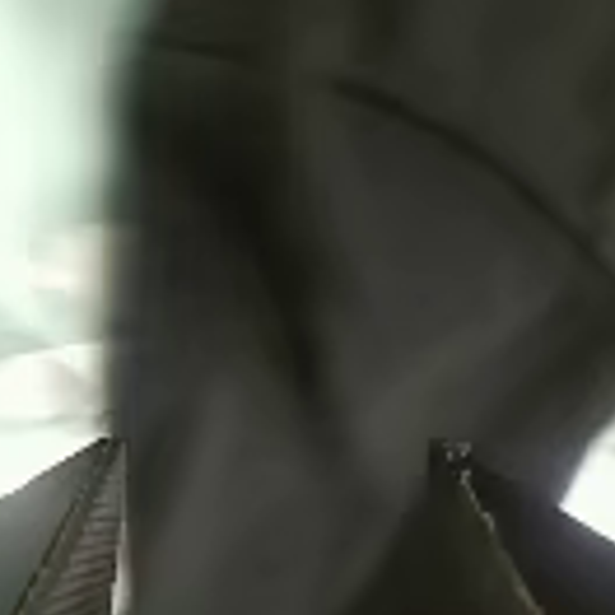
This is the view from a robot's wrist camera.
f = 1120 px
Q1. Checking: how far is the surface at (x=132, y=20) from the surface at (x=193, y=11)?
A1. They're about 0.9 centimeters apart.

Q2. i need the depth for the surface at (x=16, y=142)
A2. Estimated at 14.2 centimeters.

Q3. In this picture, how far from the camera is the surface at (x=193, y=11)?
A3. That's 14.9 centimeters.

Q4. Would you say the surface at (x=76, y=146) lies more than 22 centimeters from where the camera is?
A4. no

